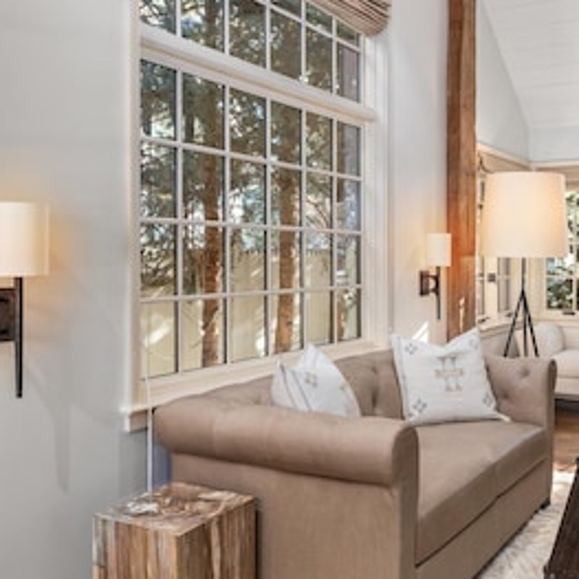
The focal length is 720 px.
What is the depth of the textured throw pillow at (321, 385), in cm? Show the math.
Edge pixels: (271, 396), (356, 396)
True span ≈ 30.7 cm
Apparent span = 356 - 271 = 85 px
Depth = focal length * true span / apparent span = 720 * 30.7 / 85 = 260.0 cm
